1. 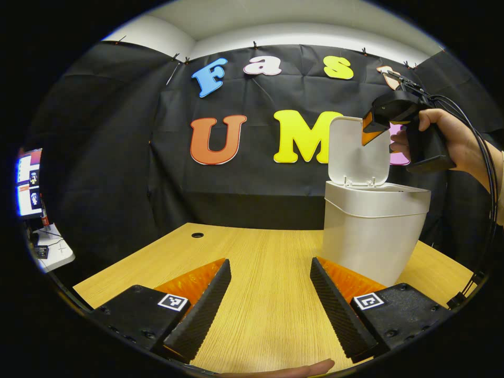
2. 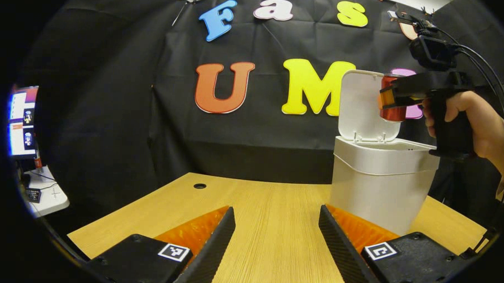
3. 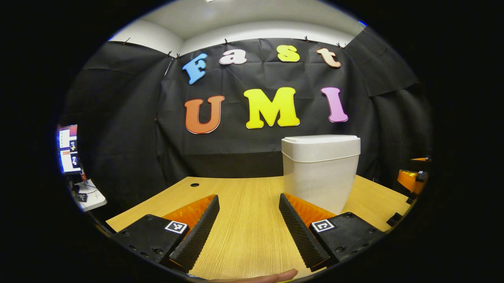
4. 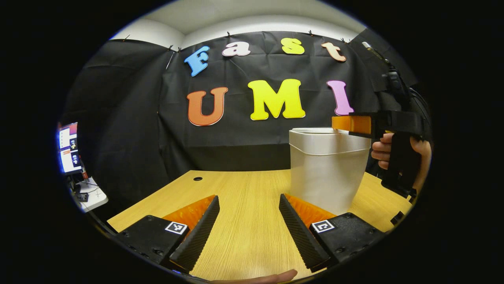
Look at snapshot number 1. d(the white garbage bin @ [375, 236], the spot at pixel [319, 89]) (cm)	95.6
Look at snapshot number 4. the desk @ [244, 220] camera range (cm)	32.8
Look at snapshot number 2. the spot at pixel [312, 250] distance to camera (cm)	33.1
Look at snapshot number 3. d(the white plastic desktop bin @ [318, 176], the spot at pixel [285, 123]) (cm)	62.8
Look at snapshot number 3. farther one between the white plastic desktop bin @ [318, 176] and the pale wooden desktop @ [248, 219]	pale wooden desktop
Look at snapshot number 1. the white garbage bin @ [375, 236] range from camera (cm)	22.1
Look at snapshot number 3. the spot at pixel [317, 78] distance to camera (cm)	77.4
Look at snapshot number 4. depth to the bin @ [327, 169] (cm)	24.9
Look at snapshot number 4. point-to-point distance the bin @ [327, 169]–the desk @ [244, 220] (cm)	29.5
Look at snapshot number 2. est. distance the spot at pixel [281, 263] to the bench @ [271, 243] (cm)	8.1
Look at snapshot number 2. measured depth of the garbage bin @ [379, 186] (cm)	23.0
